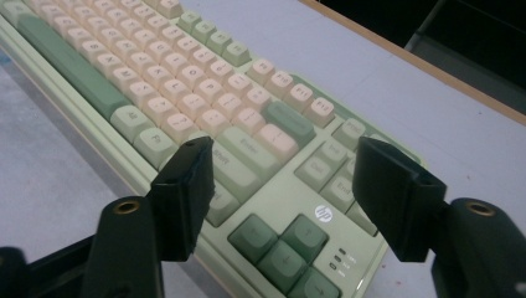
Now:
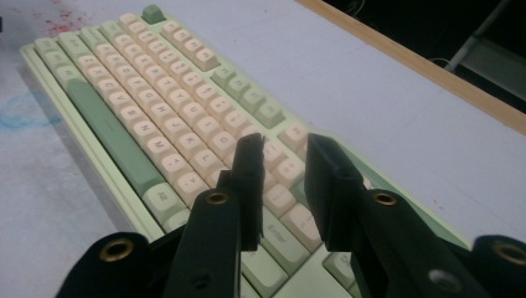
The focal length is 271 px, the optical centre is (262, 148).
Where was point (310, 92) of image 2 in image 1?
[274, 50]
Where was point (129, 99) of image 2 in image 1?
[90, 36]
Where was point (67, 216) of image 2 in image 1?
[24, 145]
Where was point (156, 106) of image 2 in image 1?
[121, 42]
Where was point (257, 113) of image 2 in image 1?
[224, 52]
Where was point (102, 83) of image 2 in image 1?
[58, 20]
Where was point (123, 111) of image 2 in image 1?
[84, 44]
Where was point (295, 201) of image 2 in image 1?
[265, 122]
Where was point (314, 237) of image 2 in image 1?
[285, 149]
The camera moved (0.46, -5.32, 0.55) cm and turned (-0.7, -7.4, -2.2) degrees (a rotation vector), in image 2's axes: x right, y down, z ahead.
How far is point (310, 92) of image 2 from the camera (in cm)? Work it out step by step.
Same point in image 1: (274, 50)
Lens distortion: small
Corrected for the turn = (274, 50) rotated by (0.7, 7.4, 2.2) degrees = (314, 46)
Shift in y = 46 - 92 = -46 px
Pixels from centre = 46 - 148 = -102 px
Depth = (focal length · move down - pixels from centre · move ahead) / shift = (271 · (-5.32) - (-102) · 0.55) / (-46) = (-1441.72 - (-56.1)) / (-46) = -1385.62 / (-46) = 30.1 cm
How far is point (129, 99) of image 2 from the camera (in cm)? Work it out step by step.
Same point in image 1: (90, 36)
Lens distortion: small
Corrected for the turn = (90, 36) rotated by (0.7, 7.4, 2.2) degrees = (139, 34)
Shift in y = 34 - 99 = -65 px
Pixels from centre = 34 - 148 = -114 px
Depth = (focal length · move down - pixels from centre · move ahead) / shift = (271 · (-5.32) - (-114) · 0.55) / (-65) = (-1441.72 - (-62.7)) / (-65) = -1379.02 / (-65) = 21.2 cm
